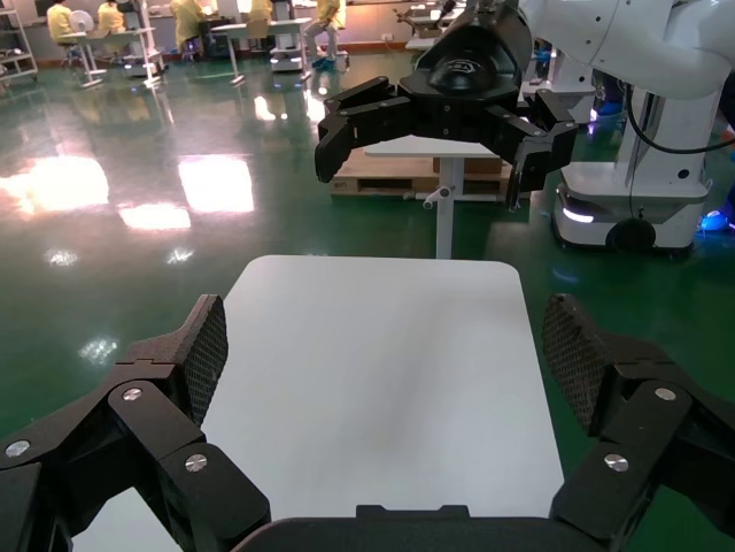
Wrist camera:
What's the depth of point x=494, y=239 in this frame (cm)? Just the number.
250.2

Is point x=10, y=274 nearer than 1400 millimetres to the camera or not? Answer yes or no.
no

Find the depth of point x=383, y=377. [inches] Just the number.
30.3

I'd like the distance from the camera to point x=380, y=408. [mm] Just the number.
717

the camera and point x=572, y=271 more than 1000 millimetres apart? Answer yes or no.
yes

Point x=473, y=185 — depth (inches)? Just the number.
116.2

